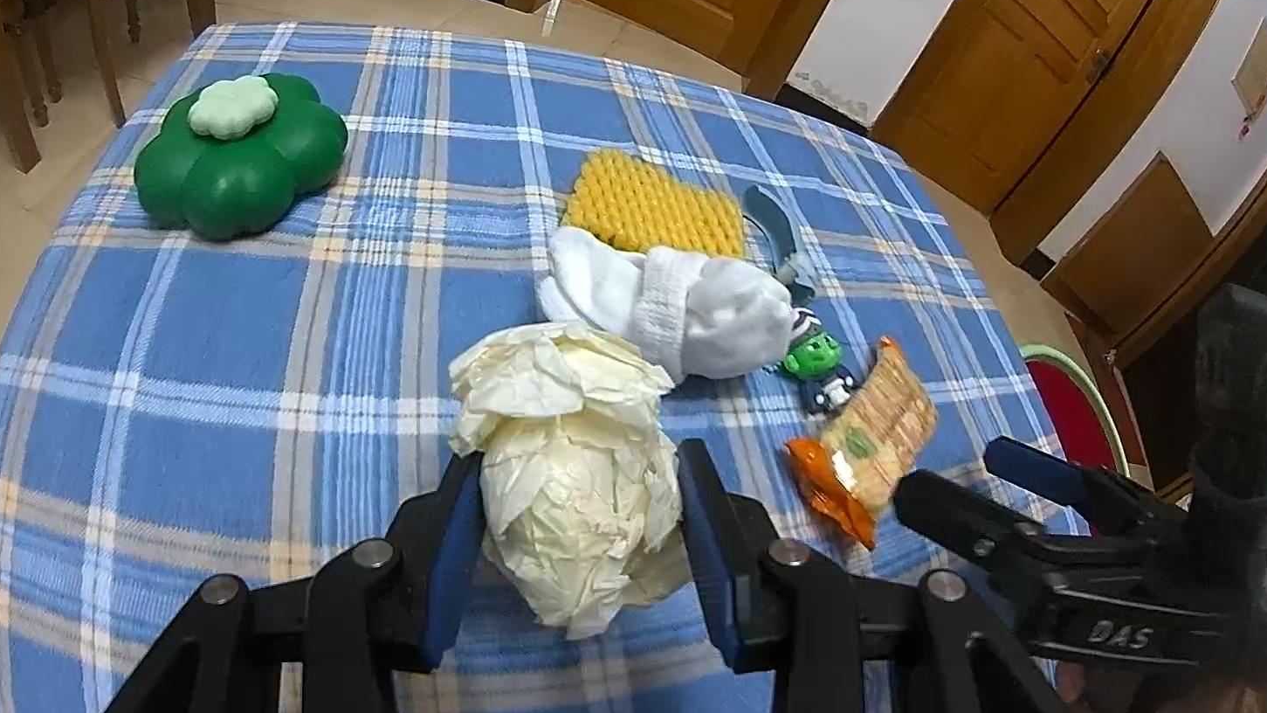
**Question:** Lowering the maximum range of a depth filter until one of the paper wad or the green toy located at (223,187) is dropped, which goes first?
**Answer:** The green toy.

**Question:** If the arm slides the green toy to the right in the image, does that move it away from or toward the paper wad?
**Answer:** Toward.

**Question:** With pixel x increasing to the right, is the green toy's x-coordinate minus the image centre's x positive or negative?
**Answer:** Negative.

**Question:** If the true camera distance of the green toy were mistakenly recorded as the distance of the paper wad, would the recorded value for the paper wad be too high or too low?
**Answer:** Too high.

